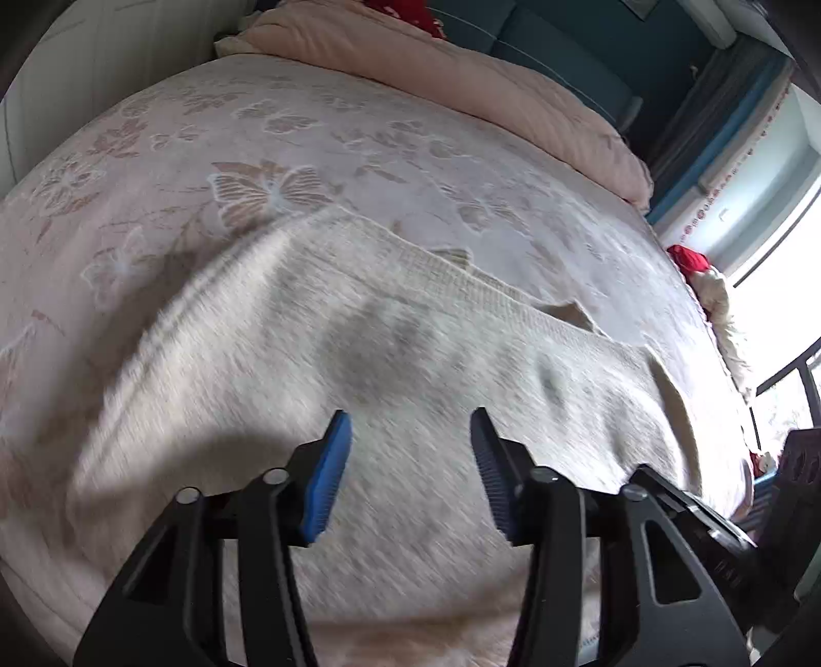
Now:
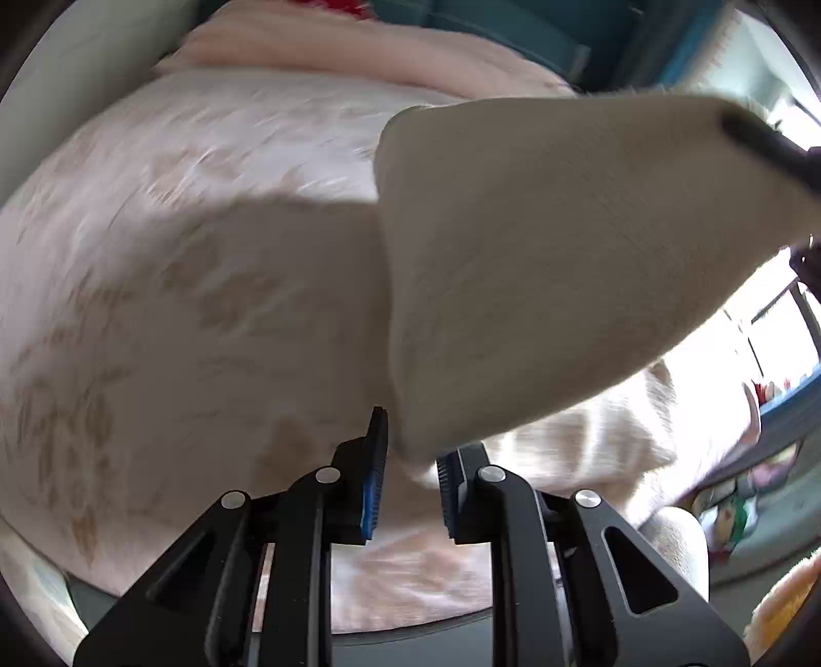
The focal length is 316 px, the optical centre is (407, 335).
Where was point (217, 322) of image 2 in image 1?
hidden
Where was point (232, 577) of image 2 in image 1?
on the gripper
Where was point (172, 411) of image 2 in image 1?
hidden
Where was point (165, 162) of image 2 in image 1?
[228, 177]
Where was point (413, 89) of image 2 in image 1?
[485, 125]
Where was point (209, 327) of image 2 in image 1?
hidden
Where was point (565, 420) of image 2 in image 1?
hidden
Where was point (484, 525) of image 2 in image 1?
on the gripper
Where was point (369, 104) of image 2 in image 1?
[451, 142]
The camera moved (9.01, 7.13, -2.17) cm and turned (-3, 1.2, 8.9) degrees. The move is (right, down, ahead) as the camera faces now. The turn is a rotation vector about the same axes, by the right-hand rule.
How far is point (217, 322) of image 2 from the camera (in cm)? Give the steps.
Same point in image 1: hidden, so can't triangulate
Depth by eye ~ 17.0 cm
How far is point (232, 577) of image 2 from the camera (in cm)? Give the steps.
Same point in image 1: it moves with the camera, so can't triangulate
Depth by eye ~ 4.1 cm
